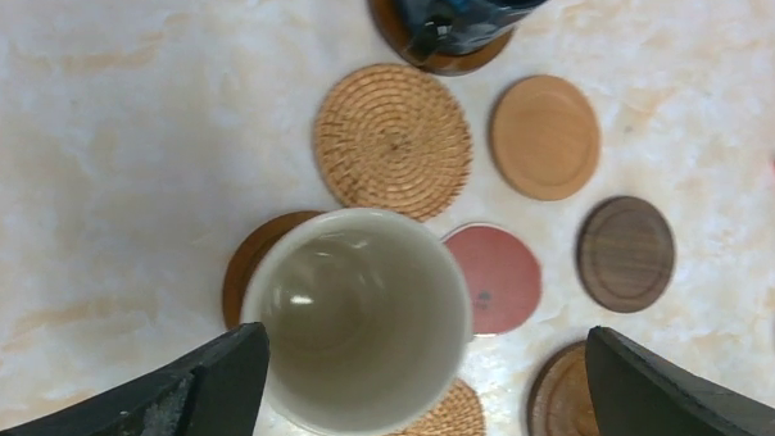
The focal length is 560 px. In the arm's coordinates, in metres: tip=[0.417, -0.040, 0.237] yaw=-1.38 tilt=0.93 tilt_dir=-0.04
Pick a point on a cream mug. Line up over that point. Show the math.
Cream mug: at (358, 301)
Where the gripper would land: (323, 309)
Offset right in the image ≈ 0.022 m
Offset up in the image ≈ 0.005 m
Image right, in the arm's axes = (cos(yaw), sin(yaw)) = (cos(-1.38), sin(-1.38)) = (0.190, -0.982)
Image up, in the arm's axes = (-sin(yaw), cos(yaw)) = (0.982, 0.190)
Move = offset right * image right + offset up * image up = 0.022 * (0.190, -0.982) + 0.005 * (0.982, 0.190) = (0.009, -0.021) m
Target = tip + move = (0.417, -0.040) + (0.009, -0.021) = (0.426, -0.061) m
Length of the move = sqrt(0.009^2 + (-0.021)^2) = 0.023 m
Lined up before moving (within 0.02 m)? 0.023 >= 0.02, so no
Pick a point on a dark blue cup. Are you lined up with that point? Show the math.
Dark blue cup: at (463, 0)
Where the gripper would land: (323, 309)
Offset right in the image ≈ 0.062 m
Offset up in the image ≈ 0.167 m
Image right, in the arm's axes = (cos(yaw), sin(yaw)) = (cos(-1.38), sin(-1.38)) = (0.190, -0.982)
Image up, in the arm's axes = (-sin(yaw), cos(yaw)) = (0.982, 0.190)
Move = offset right * image right + offset up * image up = 0.062 * (0.190, -0.982) + 0.167 * (0.982, 0.190) = (0.176, -0.029) m
Target = tip + move = (0.417, -0.040) + (0.176, -0.029) = (0.593, -0.069) m
Length of the move = sqrt(0.176^2 + (-0.029)^2) = 0.178 m
Lined up (within 0.02 m)? 0.178 >= 0.02, so no
